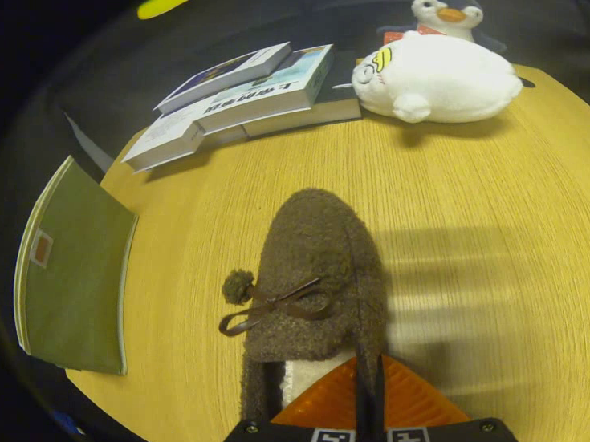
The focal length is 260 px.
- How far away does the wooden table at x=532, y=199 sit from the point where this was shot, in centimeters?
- The z-distance from the camera to the wooden table at x=532, y=199 is 17.2 centimeters.
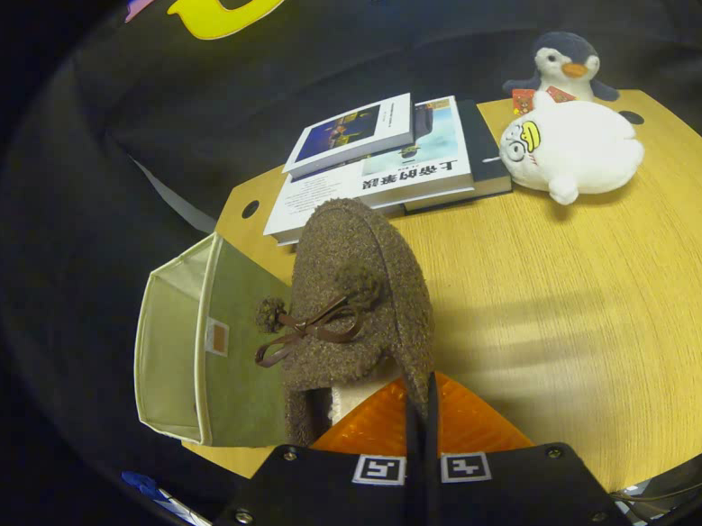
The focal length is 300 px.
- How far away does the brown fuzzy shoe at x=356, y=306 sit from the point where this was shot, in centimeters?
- The z-distance from the camera to the brown fuzzy shoe at x=356, y=306 is 14.3 centimeters.
